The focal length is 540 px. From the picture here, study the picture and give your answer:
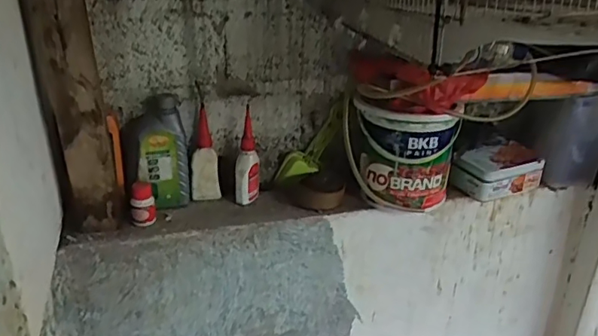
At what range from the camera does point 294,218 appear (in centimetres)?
100.2

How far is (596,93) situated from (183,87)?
788mm

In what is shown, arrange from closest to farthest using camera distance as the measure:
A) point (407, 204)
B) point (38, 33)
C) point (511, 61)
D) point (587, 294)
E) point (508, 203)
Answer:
point (38, 33)
point (511, 61)
point (407, 204)
point (508, 203)
point (587, 294)

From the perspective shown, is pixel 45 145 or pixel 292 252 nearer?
pixel 45 145

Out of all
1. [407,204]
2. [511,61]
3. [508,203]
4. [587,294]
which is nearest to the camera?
[511,61]

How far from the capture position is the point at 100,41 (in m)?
0.897

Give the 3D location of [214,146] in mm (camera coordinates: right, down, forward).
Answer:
(-165, -42, 1046)

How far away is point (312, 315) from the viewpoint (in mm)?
1097

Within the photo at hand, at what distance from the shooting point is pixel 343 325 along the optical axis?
1117mm

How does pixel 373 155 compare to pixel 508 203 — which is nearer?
pixel 373 155

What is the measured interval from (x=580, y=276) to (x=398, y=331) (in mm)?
476

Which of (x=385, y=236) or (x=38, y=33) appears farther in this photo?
(x=385, y=236)

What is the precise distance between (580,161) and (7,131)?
3.507ft

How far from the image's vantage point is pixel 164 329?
100.6 centimetres

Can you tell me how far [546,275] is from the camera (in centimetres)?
125.7

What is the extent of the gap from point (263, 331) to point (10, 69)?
670 mm

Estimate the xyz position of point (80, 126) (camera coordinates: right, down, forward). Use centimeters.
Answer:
(-33.5, -6.3, 82.0)

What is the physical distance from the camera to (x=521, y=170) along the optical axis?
3.584 feet

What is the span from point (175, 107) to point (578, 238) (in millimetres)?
937

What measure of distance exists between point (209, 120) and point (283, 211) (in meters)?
0.223

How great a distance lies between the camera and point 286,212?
101.7 centimetres

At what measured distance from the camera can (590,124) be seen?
3.556 feet

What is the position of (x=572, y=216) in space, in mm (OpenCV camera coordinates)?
(609, 108, 1194)
